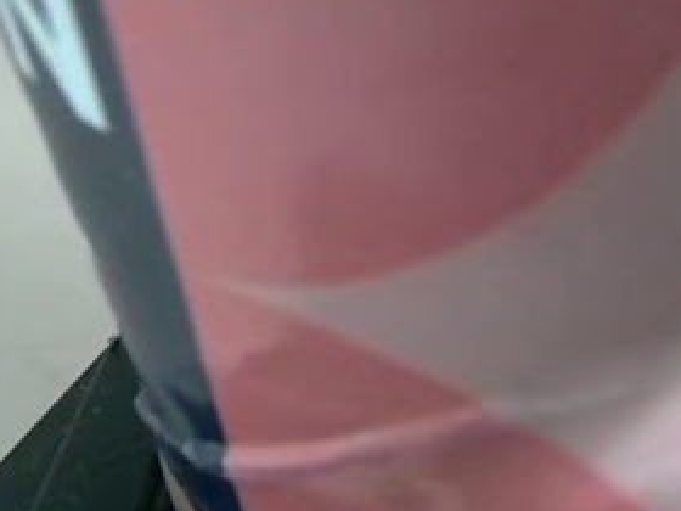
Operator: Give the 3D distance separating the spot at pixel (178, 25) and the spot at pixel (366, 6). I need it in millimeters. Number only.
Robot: 10
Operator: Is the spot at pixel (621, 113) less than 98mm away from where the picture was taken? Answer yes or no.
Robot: yes
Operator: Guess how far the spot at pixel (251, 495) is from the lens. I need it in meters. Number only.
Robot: 0.060
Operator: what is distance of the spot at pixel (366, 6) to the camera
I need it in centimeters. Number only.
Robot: 4.2
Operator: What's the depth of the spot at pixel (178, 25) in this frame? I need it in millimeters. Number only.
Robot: 47
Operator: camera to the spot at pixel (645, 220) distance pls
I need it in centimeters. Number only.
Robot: 4.6
